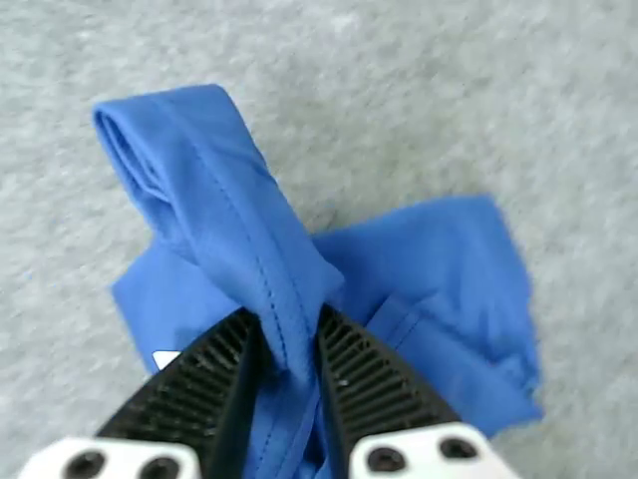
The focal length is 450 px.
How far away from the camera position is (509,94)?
252 millimetres

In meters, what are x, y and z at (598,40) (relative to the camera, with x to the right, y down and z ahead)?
(0.167, -0.111, 0.259)

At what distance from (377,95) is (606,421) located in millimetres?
210

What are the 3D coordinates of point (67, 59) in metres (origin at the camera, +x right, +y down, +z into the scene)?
(-0.129, -0.093, 0.243)

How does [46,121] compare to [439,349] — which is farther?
[46,121]

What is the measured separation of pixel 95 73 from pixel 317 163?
12.8cm

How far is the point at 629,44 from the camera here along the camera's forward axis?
26.0 centimetres

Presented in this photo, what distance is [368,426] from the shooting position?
82 mm

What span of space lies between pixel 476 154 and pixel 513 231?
1.80 inches

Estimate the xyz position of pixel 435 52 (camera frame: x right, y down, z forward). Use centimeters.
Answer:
(7.1, -10.0, 25.2)

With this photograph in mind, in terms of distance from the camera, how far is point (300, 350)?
0.12 metres

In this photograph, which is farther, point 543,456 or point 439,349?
point 543,456

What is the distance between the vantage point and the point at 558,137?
25.1 cm

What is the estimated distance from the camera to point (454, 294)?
197mm

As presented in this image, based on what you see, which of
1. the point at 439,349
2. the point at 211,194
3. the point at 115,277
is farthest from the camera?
the point at 115,277

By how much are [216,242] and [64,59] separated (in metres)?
0.19

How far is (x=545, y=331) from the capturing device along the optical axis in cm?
23.6

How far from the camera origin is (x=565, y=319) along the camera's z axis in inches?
9.39

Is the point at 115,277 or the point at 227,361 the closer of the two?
the point at 227,361

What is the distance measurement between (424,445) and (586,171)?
0.762 ft

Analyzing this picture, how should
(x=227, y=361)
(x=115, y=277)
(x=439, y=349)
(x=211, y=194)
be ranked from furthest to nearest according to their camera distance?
(x=115, y=277) > (x=439, y=349) > (x=211, y=194) > (x=227, y=361)

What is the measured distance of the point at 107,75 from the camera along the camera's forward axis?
0.24m
